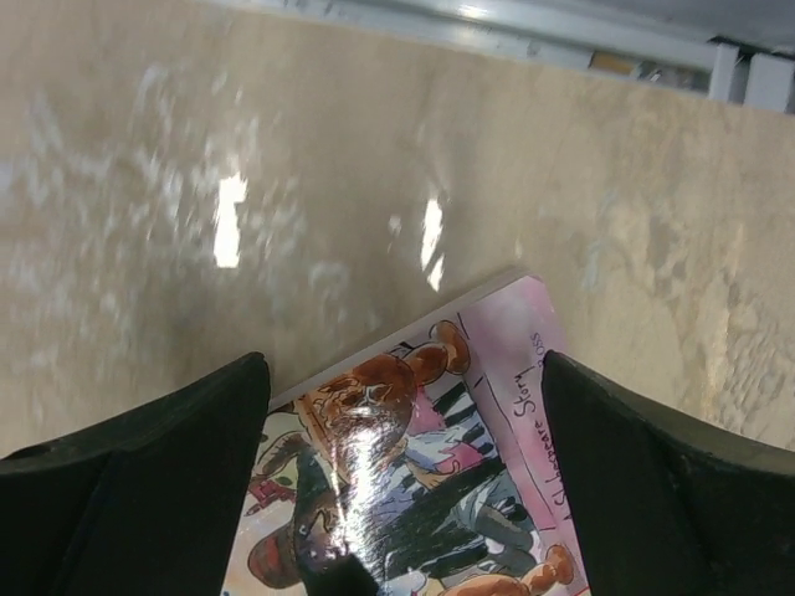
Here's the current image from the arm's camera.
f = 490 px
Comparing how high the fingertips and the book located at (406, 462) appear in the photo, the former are higher.
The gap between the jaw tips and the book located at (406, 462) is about 1.4 inches.
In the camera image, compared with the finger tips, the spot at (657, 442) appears lower.
